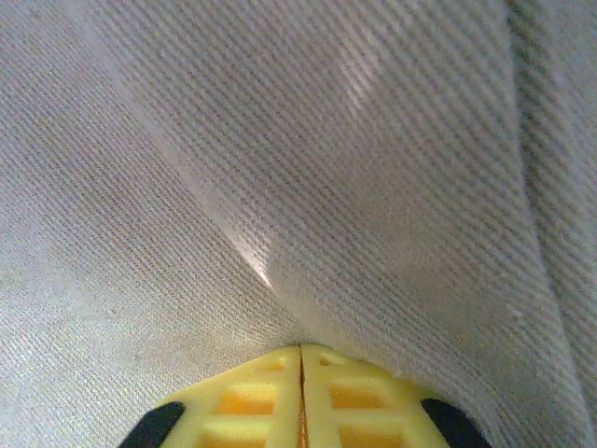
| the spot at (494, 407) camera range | 65 millimetres. |
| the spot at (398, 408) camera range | 62 millimetres. |
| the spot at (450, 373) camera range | 65 millimetres. |
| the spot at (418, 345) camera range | 65 millimetres. |
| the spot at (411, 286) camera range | 63 millimetres. |
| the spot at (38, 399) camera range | 105 millimetres. |
